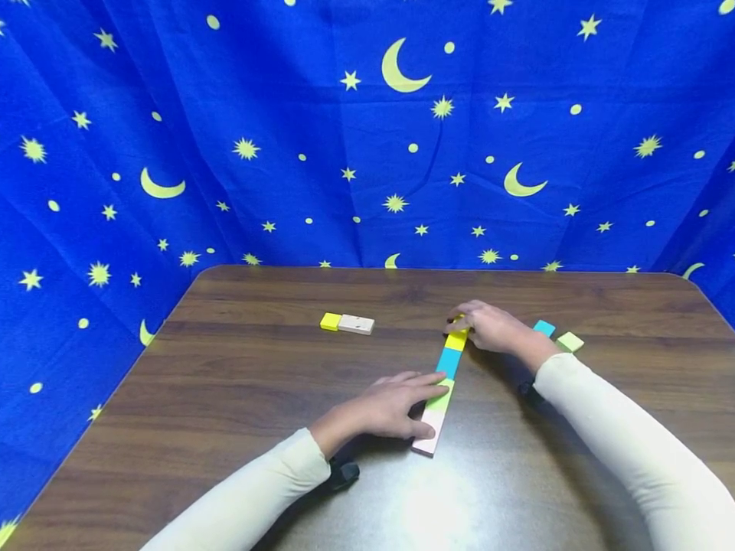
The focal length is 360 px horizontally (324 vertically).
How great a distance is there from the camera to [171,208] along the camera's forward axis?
27.55 inches

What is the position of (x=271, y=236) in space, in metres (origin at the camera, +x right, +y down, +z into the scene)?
(-0.192, -0.087, 0.740)

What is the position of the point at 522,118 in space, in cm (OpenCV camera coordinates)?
(23.2, -26.1, 53.0)

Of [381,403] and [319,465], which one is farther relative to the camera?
[381,403]

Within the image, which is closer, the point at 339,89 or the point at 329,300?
the point at 339,89

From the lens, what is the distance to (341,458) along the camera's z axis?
0.444 m

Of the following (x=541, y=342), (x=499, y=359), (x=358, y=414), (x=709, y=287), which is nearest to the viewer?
(x=358, y=414)

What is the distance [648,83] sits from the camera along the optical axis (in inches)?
18.62

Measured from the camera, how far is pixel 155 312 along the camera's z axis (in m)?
0.682

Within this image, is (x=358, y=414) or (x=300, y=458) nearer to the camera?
(x=300, y=458)

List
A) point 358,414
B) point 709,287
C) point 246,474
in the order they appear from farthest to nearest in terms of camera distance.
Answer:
point 709,287 > point 358,414 > point 246,474

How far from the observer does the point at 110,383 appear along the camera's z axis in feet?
1.897

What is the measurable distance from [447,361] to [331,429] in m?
0.234

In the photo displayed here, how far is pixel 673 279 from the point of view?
68.6 centimetres

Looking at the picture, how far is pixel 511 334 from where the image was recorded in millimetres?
504

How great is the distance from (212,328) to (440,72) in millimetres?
595

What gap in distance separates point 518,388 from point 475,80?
496mm

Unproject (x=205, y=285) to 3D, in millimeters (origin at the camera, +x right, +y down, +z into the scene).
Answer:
(-340, 23, 780)

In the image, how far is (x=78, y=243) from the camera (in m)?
0.524

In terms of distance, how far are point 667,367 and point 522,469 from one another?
0.311 m

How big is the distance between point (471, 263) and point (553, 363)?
0.348m

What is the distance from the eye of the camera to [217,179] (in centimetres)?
63.6

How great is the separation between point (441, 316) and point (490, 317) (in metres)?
0.130
